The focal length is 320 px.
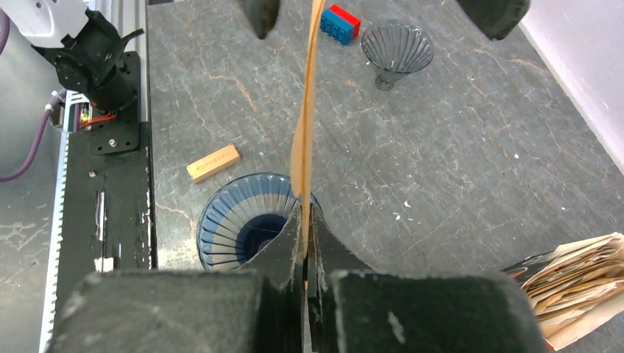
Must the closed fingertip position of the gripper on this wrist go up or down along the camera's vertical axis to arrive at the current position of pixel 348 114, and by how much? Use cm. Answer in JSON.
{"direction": "up", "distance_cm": 12.0}

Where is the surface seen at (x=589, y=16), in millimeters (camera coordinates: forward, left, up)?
(522, -461, 266)

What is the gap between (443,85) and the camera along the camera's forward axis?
550 millimetres

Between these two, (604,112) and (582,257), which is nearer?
(582,257)

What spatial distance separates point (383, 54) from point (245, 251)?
1.272 ft

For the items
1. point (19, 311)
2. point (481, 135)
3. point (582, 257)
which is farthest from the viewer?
point (481, 135)

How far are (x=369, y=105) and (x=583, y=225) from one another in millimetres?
359

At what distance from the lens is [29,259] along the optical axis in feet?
1.336

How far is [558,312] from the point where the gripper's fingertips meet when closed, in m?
0.288

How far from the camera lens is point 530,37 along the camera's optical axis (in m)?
0.607

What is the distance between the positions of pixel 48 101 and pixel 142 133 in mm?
173

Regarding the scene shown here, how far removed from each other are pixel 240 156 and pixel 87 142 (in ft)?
0.768

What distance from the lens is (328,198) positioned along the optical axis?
45.8 centimetres

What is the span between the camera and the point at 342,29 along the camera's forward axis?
1.837ft

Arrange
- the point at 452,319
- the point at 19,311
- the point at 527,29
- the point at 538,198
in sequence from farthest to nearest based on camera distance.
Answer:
the point at 527,29, the point at 538,198, the point at 19,311, the point at 452,319

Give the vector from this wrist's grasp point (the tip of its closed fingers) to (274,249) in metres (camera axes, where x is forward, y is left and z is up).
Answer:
(-0.057, 0.009, -0.004)

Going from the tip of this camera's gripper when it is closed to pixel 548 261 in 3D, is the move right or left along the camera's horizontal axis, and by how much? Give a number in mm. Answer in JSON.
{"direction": "right", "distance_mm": 237}

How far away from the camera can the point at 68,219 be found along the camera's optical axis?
16.89 inches

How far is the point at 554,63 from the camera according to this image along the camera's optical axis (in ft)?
1.895

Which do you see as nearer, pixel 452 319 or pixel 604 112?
pixel 452 319

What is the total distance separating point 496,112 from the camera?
1.740 ft

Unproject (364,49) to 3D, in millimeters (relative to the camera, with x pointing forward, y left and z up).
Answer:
(473, -81, 191)

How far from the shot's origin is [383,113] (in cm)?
52.2

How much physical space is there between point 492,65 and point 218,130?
1.640 ft

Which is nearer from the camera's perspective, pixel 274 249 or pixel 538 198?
pixel 274 249

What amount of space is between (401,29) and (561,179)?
0.340 m

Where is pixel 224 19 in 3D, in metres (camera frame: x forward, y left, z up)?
(0.601, 0.163, 0.300)
